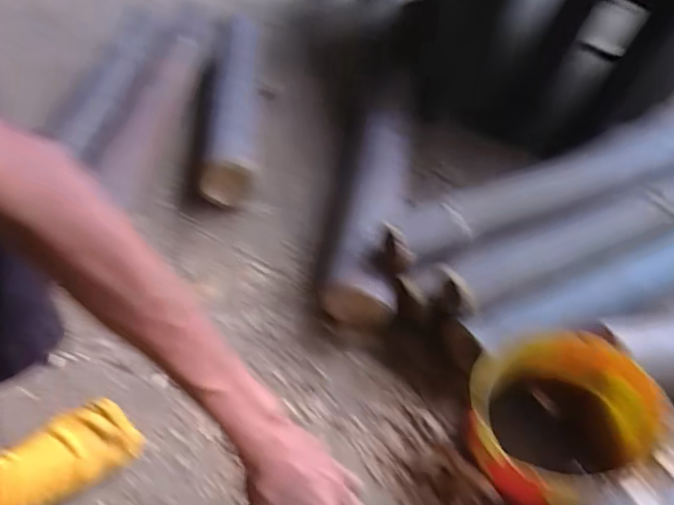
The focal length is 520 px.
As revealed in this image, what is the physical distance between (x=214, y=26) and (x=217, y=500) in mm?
848

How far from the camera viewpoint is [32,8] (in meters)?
1.241

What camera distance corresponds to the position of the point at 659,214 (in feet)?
2.013

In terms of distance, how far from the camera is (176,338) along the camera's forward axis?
0.326 m

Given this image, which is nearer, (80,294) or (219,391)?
(80,294)

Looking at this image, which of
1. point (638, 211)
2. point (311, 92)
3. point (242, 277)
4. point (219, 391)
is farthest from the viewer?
point (311, 92)

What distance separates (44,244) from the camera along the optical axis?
0.285 m

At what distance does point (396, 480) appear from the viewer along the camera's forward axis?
0.514m

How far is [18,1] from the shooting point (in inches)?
49.12

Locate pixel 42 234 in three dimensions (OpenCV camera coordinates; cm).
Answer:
(-16.2, -1.0, 28.1)

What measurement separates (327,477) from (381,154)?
0.441 metres

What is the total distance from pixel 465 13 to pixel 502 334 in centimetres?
80.1

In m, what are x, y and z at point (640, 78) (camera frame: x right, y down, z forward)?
(0.425, -0.244, 0.775)

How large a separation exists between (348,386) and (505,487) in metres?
0.186

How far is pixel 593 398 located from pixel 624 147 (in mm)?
337

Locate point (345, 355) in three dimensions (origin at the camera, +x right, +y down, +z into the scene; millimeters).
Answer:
(9, 120, 605)

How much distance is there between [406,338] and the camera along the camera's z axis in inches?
23.66

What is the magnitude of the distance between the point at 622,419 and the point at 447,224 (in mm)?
258

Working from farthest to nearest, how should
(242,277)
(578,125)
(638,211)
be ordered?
(578,125) > (242,277) > (638,211)

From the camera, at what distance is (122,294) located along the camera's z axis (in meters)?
0.308

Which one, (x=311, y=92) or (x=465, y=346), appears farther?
(x=311, y=92)

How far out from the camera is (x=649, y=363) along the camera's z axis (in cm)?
55.2
